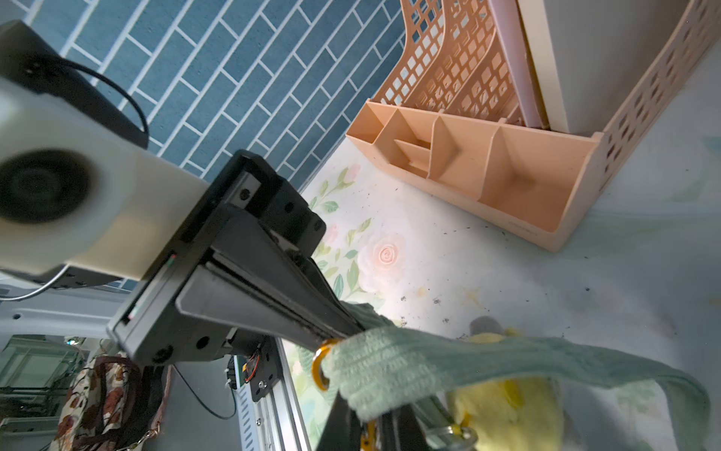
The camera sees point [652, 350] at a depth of 20.3cm.
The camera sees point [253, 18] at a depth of 47.8cm.
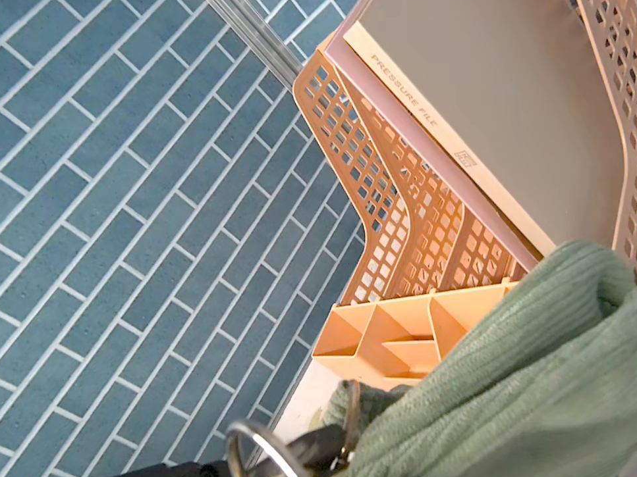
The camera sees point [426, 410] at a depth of 10.7cm.
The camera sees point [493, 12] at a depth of 32.3cm.
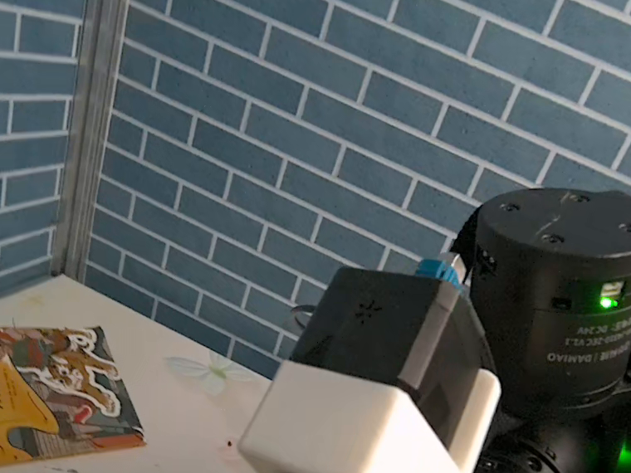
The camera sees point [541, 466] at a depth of 17.4cm.
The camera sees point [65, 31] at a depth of 69.6cm.
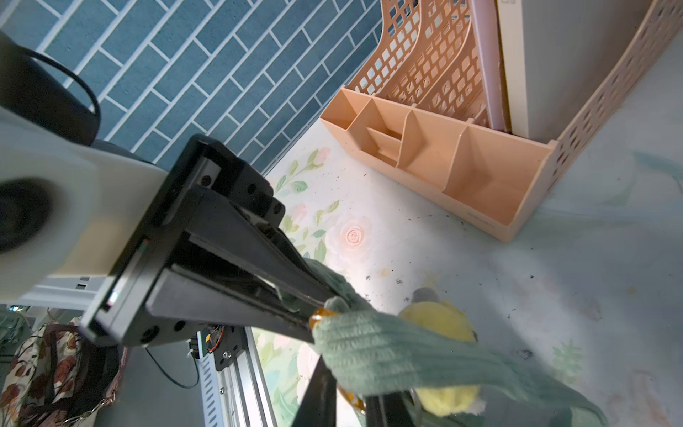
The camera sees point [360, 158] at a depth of 43.1cm.
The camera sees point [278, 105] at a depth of 60.0cm.
